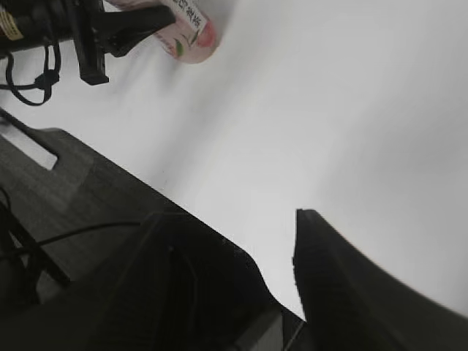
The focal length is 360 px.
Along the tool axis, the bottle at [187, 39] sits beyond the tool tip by 31 cm.
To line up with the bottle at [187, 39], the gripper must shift left.
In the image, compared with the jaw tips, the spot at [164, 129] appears higher.
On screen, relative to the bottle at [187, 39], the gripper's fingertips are lower.
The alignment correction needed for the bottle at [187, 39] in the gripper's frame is 4 cm left and 3 cm up.
